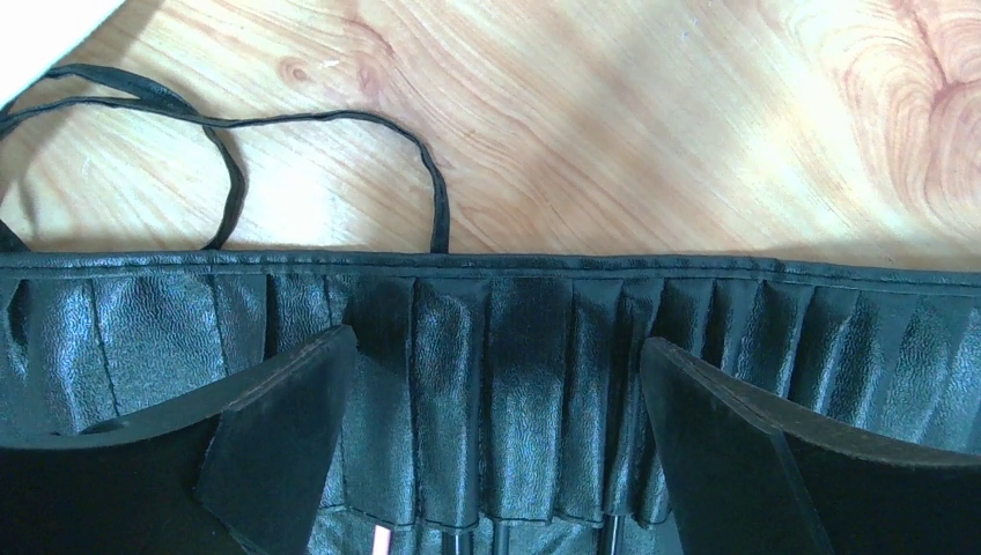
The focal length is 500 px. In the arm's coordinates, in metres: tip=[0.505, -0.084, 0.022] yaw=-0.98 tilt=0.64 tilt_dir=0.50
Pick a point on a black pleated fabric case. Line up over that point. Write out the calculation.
Black pleated fabric case: at (495, 434)
Where the gripper would land: (496, 343)
Error right in the image ≈ 0.000 m
Error up in the image ≈ -0.030 m
Image right, in the arm's axes = (cos(yaw), sin(yaw)) = (cos(-0.98), sin(-0.98)) = (0.557, -0.830)
Image up, in the arm's axes = (-sin(yaw), cos(yaw)) = (0.830, 0.557)
Move = error right × image right + error up × image up = 0.000 × (0.557, -0.830) + (-0.030) × (0.830, 0.557) = (-0.025, -0.017) m
Target = tip + move = (0.505, -0.084) + (-0.025, -0.017) = (0.480, -0.101) m
Distance to move = √((-0.025)² + (-0.017)²) = 0.030 m
Already lined up (within 0.02 m)? 0.030 ≥ 0.02, so no
